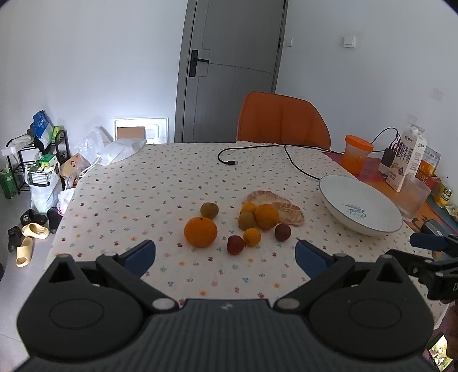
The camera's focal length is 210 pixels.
Would it be wrong to say the orange-lidded cup is in the left half of the picture?
(1) yes
(2) no
Answer:
1
Which half of the picture would contain the part of the milk carton @ (x=401, y=168), right or left, after a flip that keeps the left and right edges where they are?
(1) left
(2) right
Answer:
2
Suppose a sound pulse were emitted from the camera. Which would it hit sooner, the small orange fruit @ (x=201, y=231) or the orange-lidded cup?
(1) the orange-lidded cup
(2) the small orange fruit
Answer:
2
To avoid crossing, the arm entering from the image's left edge should take which object, the small orange fruit @ (x=201, y=231) or the orange-lidded cup?
(1) the small orange fruit
(2) the orange-lidded cup
Answer:
1
Is the white plate @ (x=360, y=207) less or more of a hazard to an arm working on the left side of the view than to one on the right?
(1) more
(2) less
Answer:
2
